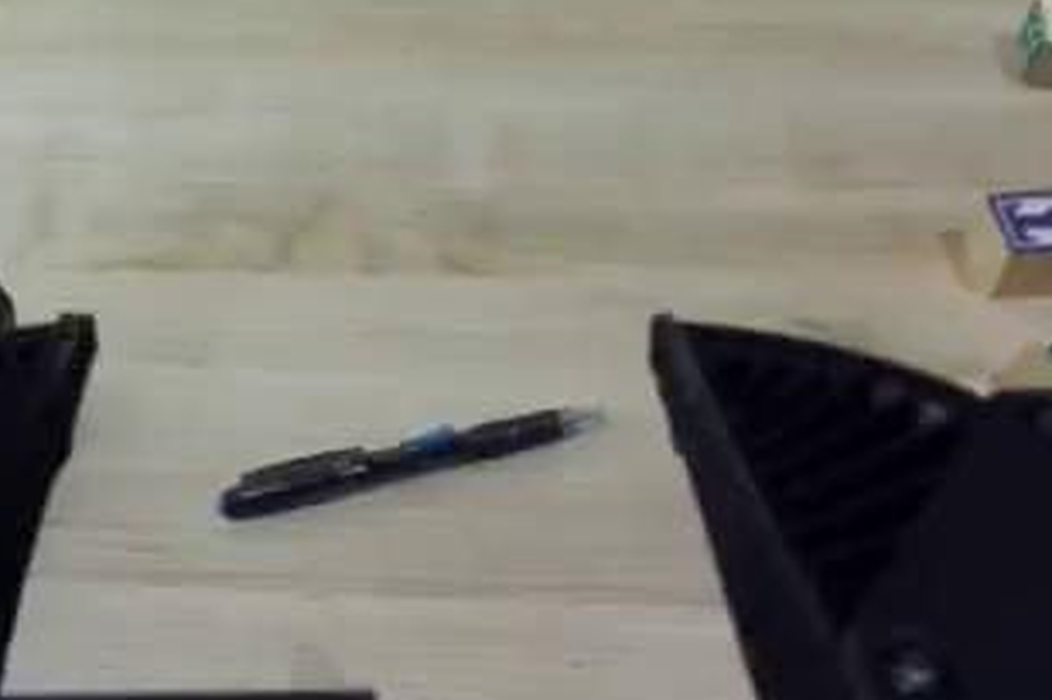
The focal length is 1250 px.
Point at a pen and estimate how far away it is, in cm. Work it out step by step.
Position in the image: (333, 472)
Endpoints: (219, 502), (590, 409)
Size in the image = sqrt((590 - 219)^2 + (502 - 409)^2) = 382 px
Physical size: about 14.2 cm
Distance = focal length * physical size / size in the image = 1250 * 14.2 / 382 = 46.5 cm
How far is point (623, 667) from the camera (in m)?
0.42
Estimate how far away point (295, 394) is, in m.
0.49
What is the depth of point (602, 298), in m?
0.51
